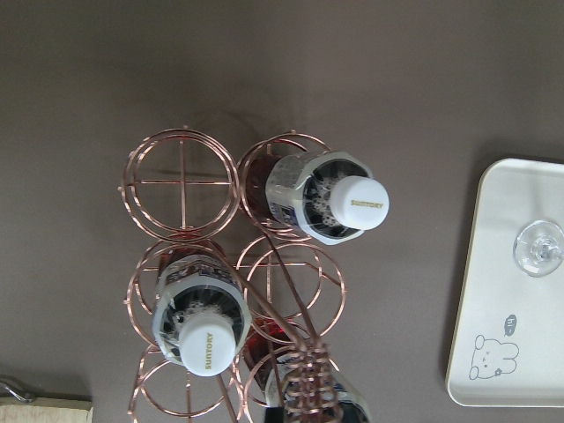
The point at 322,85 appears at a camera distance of 43.9 cm.
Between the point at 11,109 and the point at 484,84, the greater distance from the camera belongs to the point at 484,84.
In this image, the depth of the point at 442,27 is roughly 44.8 cm.
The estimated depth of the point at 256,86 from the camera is 43.0 cm.
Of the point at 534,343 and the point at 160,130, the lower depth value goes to the point at 160,130.
